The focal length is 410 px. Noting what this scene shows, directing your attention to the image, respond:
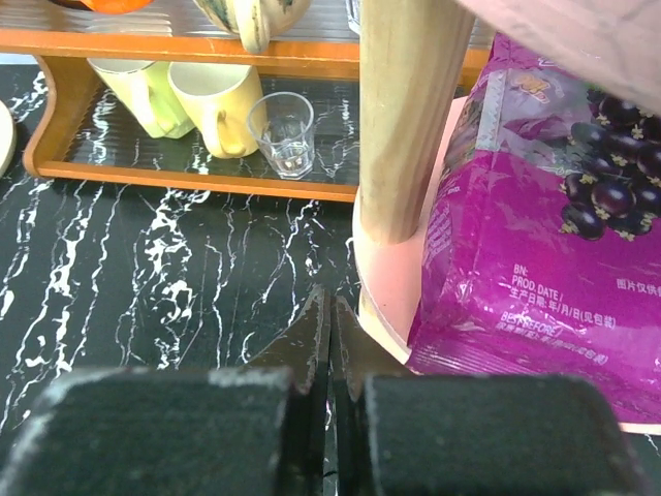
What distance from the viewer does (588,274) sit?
0.122m

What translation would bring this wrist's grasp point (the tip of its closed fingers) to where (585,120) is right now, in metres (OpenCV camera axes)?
(0.097, -0.070, 0.003)

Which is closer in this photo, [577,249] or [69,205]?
[577,249]

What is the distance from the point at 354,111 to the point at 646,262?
0.405 m

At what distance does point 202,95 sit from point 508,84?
287 mm

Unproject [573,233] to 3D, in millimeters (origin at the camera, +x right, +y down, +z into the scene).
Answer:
(77, -6, 129)

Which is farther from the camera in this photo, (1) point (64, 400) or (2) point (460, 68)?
(2) point (460, 68)

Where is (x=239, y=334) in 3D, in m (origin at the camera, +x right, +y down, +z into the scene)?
(-0.092, 0.079, 0.389)

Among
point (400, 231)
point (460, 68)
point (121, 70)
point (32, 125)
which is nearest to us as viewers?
point (460, 68)

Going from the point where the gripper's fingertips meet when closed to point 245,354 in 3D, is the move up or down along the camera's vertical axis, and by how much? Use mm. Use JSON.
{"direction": "down", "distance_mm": 77}

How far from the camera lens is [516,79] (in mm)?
165

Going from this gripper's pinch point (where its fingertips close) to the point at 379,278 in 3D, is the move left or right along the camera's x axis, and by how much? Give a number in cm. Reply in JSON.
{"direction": "right", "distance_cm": 2.4}

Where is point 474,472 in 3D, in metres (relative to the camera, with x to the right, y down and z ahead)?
(0.010, 0.016, 0.029)

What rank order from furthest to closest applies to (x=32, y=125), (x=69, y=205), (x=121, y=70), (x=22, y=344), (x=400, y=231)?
(x=32, y=125), (x=69, y=205), (x=22, y=344), (x=121, y=70), (x=400, y=231)

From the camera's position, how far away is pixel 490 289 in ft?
0.385

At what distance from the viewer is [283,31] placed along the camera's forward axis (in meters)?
0.303

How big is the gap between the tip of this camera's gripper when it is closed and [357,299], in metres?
0.249

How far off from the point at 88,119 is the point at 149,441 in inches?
23.29

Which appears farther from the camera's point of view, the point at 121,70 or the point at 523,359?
the point at 121,70

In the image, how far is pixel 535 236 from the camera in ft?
0.416

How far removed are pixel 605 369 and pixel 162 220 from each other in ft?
1.407

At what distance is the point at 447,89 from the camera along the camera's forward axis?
0.384 feet

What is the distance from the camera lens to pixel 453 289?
119 millimetres

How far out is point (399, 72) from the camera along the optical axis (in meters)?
0.108

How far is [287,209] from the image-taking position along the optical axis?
0.441 metres

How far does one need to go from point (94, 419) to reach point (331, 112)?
0.487 metres

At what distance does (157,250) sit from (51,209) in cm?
14.8
